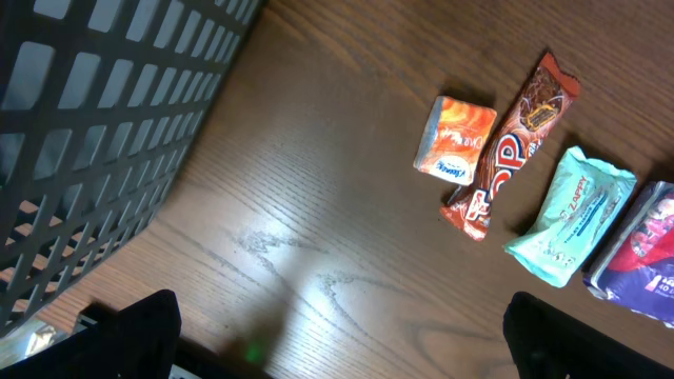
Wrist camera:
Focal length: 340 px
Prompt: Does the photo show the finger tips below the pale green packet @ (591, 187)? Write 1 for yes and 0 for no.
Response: 1

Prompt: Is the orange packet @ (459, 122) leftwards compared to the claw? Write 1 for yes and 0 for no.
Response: 0

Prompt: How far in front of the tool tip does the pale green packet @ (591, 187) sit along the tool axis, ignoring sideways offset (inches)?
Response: approx. 8.1 inches

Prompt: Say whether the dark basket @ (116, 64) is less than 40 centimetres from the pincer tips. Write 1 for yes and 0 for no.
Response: 1

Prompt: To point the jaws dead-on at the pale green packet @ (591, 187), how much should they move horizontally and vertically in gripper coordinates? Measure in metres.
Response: right 0.229 metres, then down 0.062 metres

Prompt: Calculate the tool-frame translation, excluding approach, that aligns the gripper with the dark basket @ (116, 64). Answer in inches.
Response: left 4.3 inches, then up 2.1 inches

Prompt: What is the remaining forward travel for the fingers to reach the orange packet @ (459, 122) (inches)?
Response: approx. 9.2 inches

